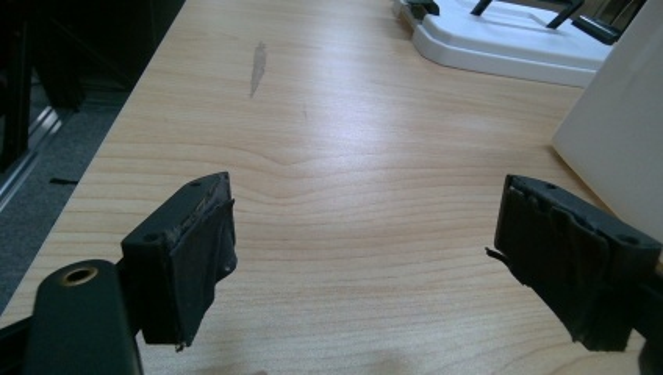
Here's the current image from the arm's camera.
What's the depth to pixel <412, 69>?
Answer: 30.7 cm
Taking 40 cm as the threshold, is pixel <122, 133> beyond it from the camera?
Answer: Nope
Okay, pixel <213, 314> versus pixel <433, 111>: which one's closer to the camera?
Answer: Pixel <213, 314>
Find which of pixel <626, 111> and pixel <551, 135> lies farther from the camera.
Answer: Pixel <551, 135>
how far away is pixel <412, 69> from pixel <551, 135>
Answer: 12.7 cm
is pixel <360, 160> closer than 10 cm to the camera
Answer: Nope
